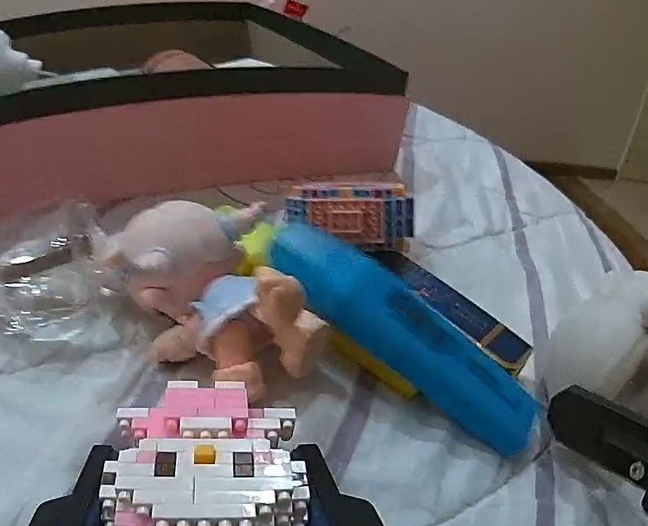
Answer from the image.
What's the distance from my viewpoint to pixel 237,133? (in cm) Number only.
22.0
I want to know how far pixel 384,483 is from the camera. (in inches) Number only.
4.8
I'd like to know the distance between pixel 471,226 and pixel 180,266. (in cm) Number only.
15.7
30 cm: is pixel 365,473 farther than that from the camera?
no
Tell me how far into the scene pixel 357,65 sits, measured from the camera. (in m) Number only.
0.282
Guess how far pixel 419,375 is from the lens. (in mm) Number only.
138
